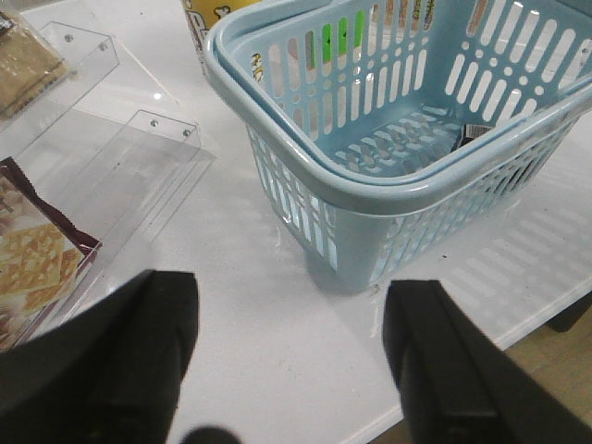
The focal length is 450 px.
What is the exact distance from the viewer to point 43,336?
0.08 metres

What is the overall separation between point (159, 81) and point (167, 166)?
16.5 cm

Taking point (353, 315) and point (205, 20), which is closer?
point (353, 315)

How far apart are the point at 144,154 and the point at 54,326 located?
0.22m

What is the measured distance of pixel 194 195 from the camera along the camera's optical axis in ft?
1.63

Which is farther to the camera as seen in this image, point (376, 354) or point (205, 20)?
point (205, 20)

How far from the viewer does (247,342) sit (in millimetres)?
392

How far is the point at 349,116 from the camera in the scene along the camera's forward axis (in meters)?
0.51

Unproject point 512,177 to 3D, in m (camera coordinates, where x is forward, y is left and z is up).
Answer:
(0.426, -0.202, 0.023)

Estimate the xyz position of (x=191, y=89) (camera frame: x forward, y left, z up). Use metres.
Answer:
(0.613, 0.142, 0.151)

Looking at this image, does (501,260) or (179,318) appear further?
(501,260)

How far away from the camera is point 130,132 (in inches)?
22.15

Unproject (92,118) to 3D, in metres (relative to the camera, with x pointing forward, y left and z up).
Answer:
(0.581, 0.260, 0.105)

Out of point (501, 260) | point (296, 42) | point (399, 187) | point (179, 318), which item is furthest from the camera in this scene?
point (501, 260)

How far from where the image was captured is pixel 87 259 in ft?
1.39

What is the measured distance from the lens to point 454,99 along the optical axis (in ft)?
1.76

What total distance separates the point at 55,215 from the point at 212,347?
6.96 inches

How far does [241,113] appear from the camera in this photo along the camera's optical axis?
314 mm

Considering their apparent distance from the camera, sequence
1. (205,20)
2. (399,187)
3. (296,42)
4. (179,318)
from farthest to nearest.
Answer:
1. (205,20)
2. (296,42)
3. (399,187)
4. (179,318)

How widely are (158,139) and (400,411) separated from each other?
0.40m

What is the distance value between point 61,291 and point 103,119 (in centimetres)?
25.8

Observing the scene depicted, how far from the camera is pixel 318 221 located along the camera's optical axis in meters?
0.37

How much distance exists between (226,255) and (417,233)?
18.8cm
